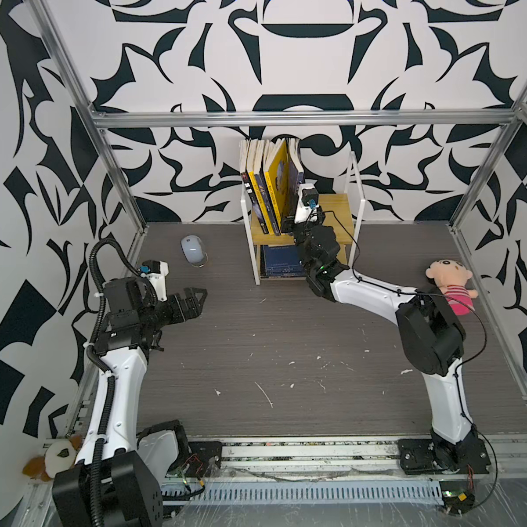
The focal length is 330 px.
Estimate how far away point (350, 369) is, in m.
0.89
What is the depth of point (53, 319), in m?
0.81
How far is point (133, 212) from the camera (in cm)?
120.5
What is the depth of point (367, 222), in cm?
128.2
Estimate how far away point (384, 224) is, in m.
1.25
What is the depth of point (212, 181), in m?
1.15
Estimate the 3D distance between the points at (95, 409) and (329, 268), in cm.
49.7
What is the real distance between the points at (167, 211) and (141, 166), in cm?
19.7
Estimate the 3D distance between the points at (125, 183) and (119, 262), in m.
0.56
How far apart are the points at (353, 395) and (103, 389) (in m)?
0.60
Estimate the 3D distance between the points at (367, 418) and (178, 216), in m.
0.94
